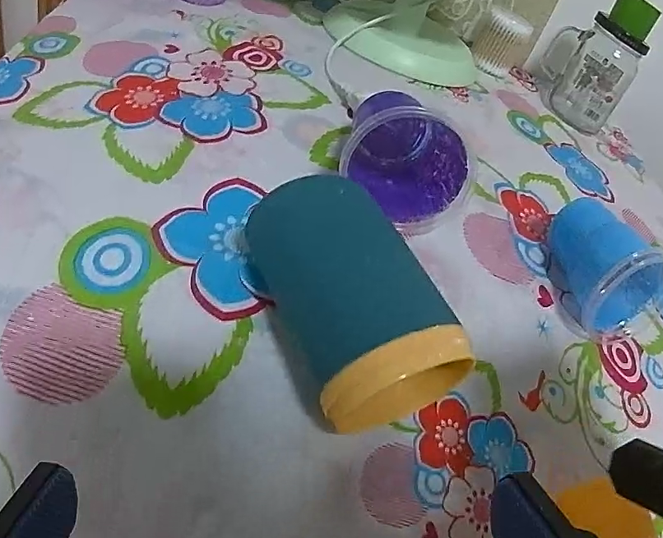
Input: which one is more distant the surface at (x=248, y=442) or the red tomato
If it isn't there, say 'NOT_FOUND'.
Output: NOT_FOUND
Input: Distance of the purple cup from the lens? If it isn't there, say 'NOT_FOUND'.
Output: 34 cm
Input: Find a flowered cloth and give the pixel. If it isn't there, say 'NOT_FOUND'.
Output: (x=111, y=406)
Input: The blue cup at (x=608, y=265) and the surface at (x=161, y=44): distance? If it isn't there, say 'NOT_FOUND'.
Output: 37 cm
